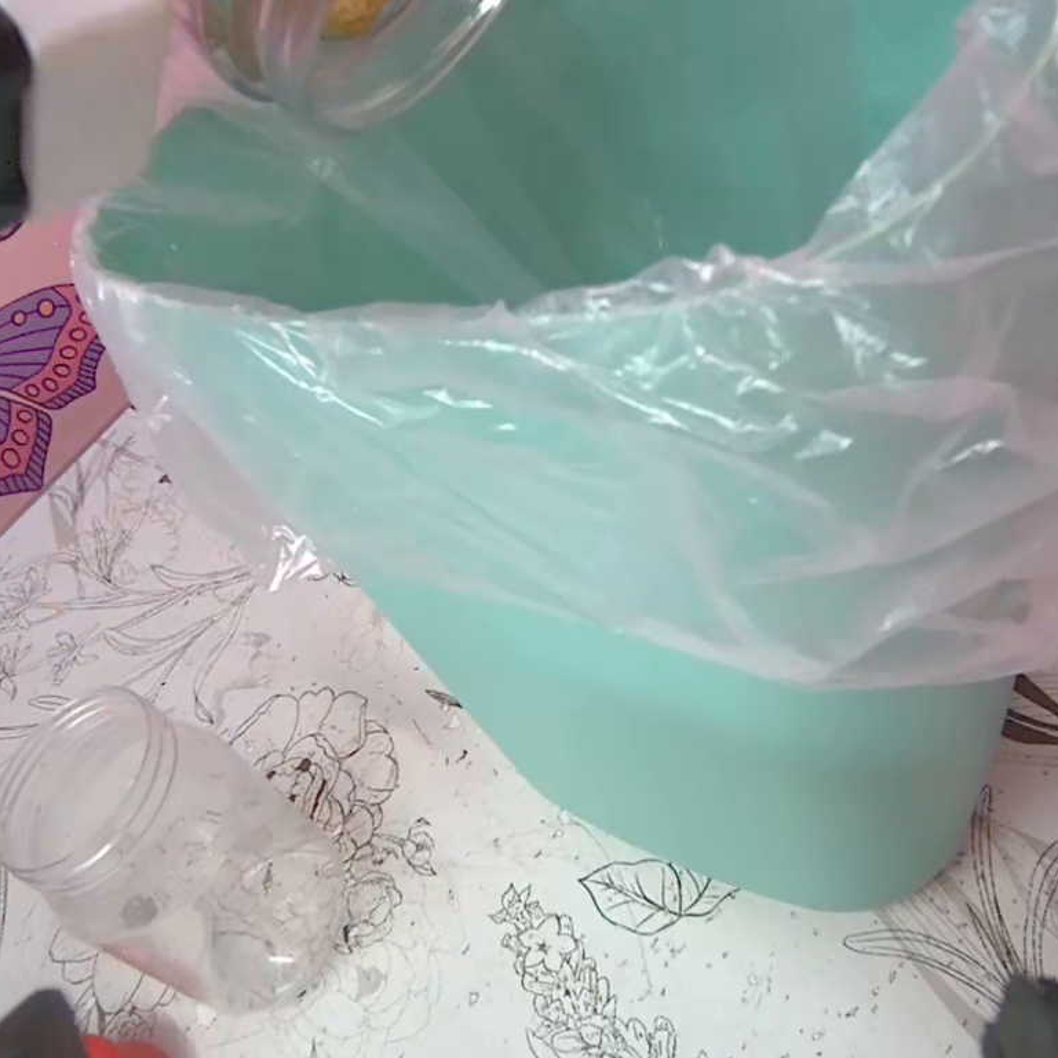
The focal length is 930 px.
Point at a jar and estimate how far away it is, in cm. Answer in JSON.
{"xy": [178, 864], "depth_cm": 30.3}
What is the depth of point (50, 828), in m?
0.29
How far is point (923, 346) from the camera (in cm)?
11.9
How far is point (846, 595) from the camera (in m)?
0.14
